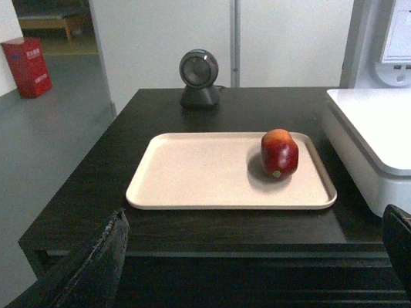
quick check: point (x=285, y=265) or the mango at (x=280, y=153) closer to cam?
point (x=285, y=265)
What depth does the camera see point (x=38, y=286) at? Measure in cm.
7.2 cm
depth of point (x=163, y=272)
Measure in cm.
40.0 cm
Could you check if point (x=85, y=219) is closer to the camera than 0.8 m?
yes
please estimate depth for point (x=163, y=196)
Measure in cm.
46.2 cm
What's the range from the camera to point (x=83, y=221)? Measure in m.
0.427 m
